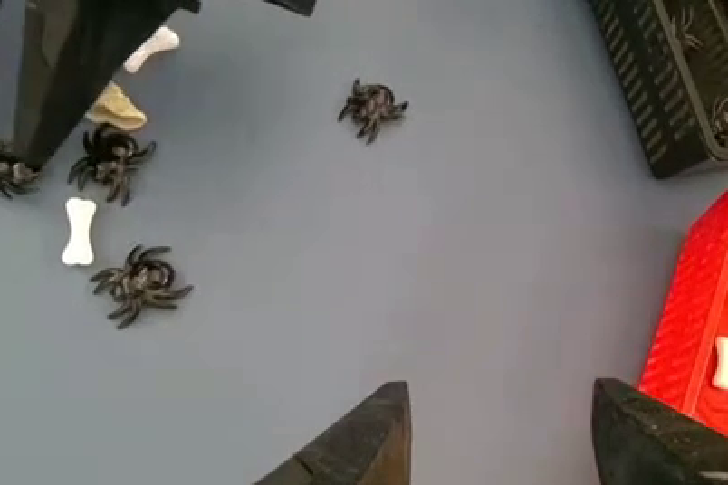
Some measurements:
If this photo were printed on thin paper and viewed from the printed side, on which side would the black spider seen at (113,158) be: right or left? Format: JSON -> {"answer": "left"}
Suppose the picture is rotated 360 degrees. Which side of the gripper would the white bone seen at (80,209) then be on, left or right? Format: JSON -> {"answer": "left"}
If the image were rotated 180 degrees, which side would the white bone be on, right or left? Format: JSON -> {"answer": "right"}
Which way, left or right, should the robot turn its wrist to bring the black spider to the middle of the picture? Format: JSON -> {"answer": "left"}
